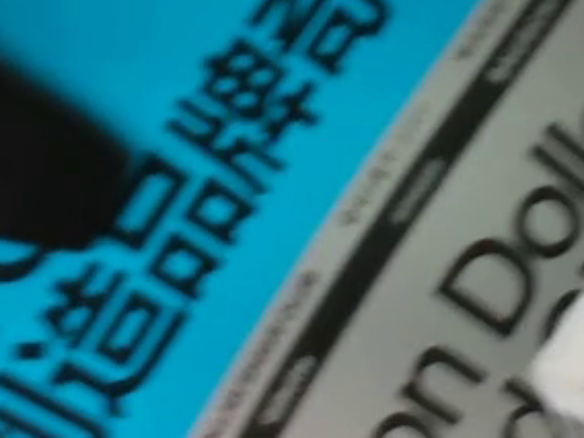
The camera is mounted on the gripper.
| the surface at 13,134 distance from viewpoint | 21 centimeters |
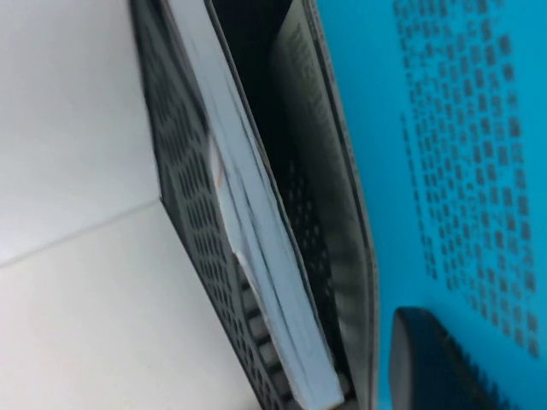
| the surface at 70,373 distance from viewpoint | 42 centimeters |
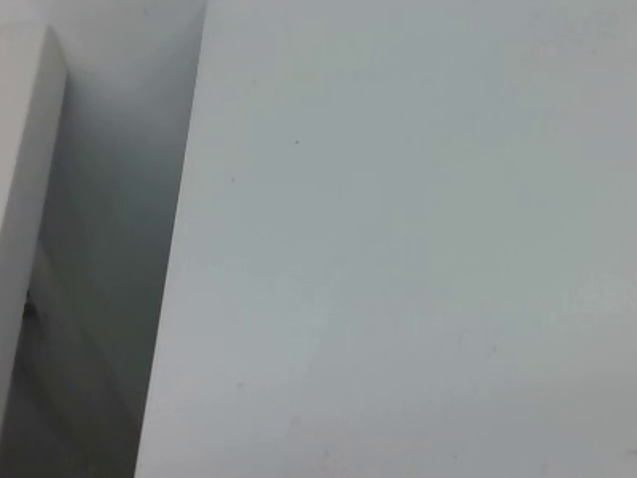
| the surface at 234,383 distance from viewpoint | 34 centimeters |
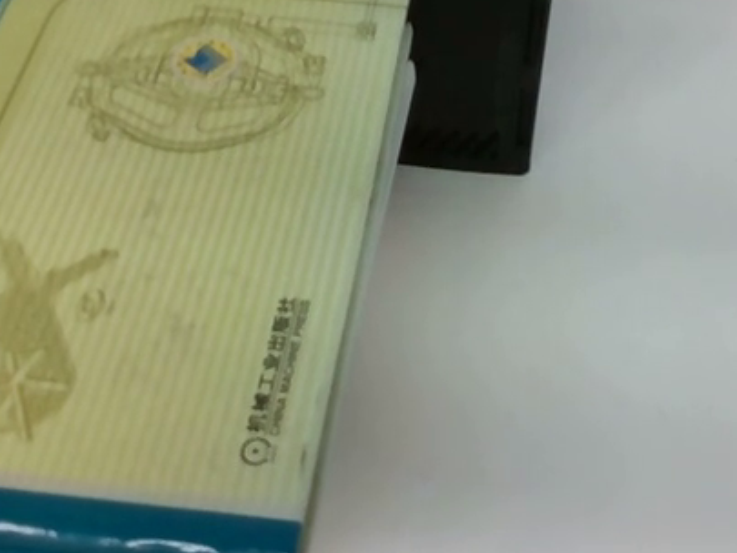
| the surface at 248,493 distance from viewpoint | 23 centimeters |
